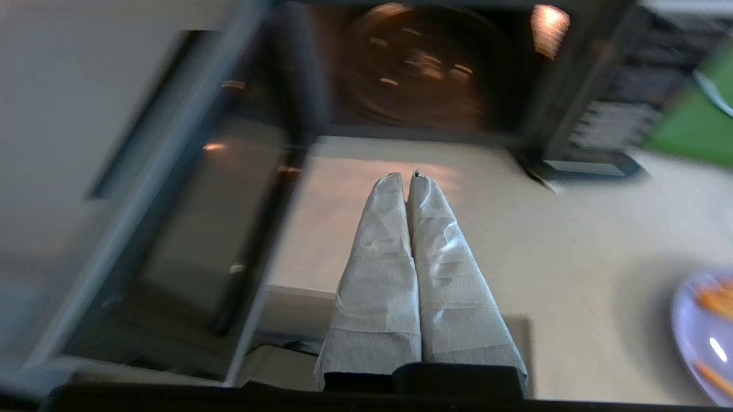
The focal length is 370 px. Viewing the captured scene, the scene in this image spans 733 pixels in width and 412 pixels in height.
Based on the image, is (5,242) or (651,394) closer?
(651,394)

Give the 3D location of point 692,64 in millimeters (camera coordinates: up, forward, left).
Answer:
(143, 365, -323)

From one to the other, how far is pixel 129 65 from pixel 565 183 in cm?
90.9

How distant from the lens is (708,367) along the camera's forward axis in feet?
1.42

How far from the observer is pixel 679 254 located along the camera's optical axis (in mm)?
496

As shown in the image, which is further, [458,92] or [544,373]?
[458,92]

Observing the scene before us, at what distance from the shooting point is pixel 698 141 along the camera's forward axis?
549mm

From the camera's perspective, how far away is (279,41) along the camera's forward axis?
44.0 centimetres

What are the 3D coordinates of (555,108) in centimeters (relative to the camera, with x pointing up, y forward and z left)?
(13.1, 48.4, -24.7)

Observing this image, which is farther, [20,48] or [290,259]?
[20,48]

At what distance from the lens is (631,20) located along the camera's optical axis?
0.34 m

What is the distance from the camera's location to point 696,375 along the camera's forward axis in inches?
16.61

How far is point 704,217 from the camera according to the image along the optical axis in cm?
51.6

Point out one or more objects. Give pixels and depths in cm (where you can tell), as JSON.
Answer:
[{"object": "plate", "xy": [706, 334], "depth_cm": 45.3}, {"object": "bare glass turntable", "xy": [414, 72]}]

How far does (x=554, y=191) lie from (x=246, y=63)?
464 millimetres

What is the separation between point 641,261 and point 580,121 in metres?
0.21

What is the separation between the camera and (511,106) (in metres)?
0.58
